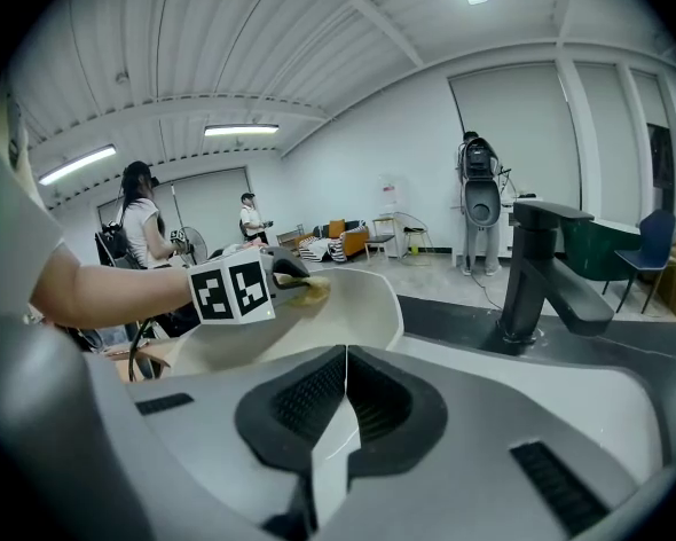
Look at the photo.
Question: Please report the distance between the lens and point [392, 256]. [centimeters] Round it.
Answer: About 270 centimeters.

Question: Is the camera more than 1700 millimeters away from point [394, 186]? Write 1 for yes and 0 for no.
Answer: 1

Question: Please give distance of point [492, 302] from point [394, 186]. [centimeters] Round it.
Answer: About 210 centimeters.

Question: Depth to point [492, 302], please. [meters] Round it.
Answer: About 1.17 meters.

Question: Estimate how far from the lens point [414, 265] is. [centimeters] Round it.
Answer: About 226 centimeters.

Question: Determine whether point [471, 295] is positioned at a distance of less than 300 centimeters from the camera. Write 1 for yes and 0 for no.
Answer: 1

